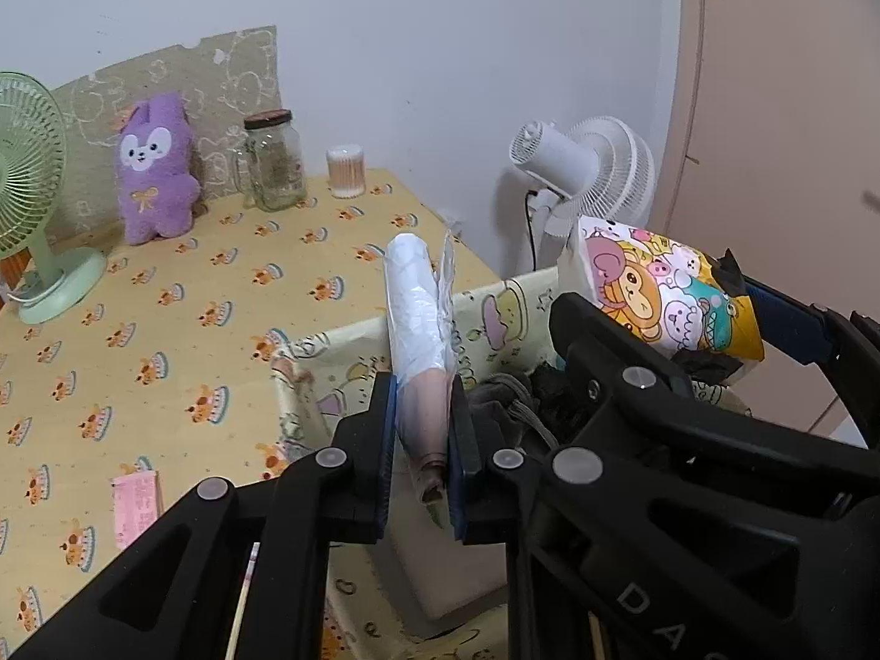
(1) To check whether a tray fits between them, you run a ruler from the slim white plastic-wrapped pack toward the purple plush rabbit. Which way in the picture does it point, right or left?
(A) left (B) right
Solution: (A) left
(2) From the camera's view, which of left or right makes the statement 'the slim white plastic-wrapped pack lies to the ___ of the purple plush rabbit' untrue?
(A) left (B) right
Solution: (A) left
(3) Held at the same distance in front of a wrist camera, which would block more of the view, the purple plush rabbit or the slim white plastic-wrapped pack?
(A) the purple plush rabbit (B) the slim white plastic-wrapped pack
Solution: (A) the purple plush rabbit
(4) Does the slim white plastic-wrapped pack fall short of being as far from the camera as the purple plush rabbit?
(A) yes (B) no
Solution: (A) yes
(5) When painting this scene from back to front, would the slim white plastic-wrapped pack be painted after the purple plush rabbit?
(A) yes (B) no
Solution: (A) yes
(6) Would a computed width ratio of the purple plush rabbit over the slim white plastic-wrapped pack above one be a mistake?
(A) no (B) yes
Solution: (A) no
